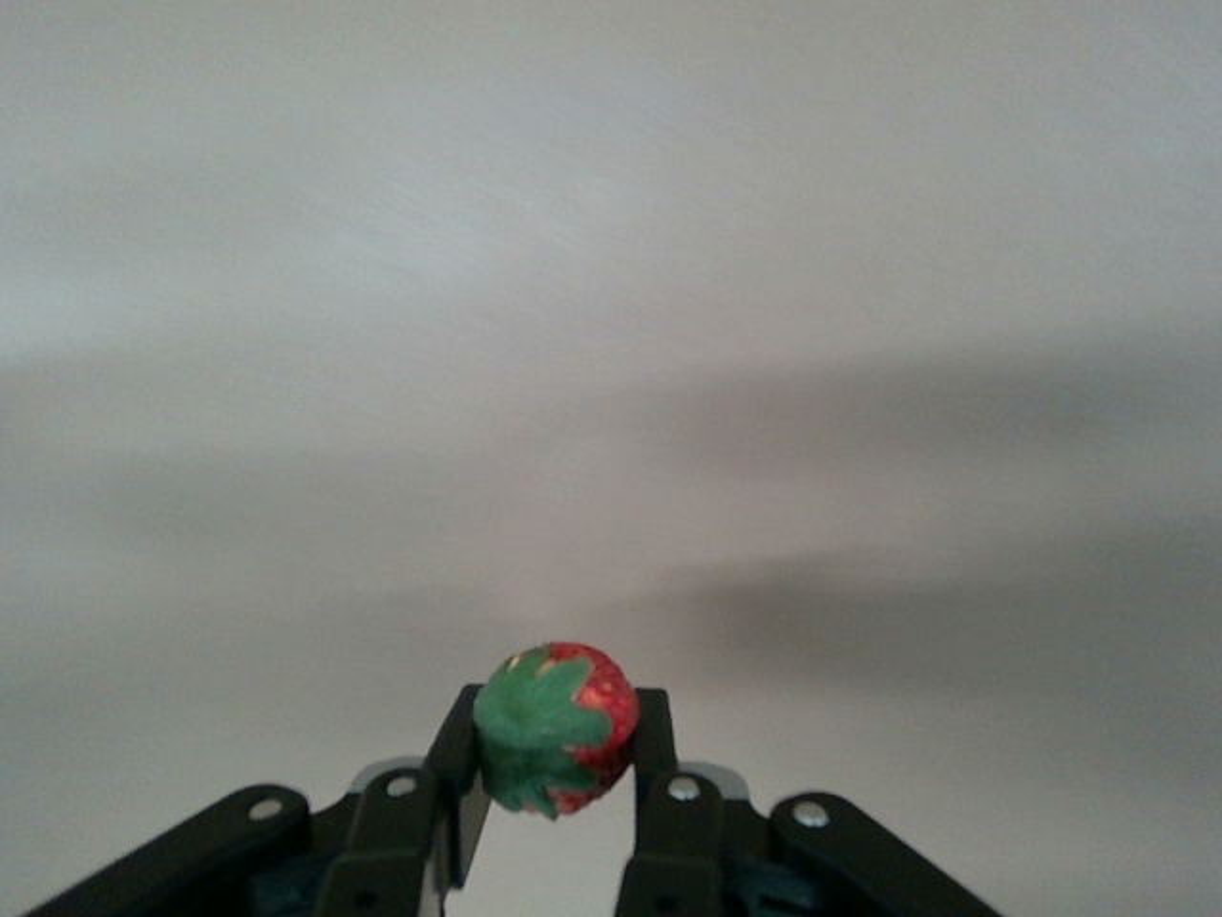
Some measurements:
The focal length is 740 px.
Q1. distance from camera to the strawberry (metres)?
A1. approximately 0.127 m

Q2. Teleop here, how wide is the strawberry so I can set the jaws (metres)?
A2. approximately 0.028 m

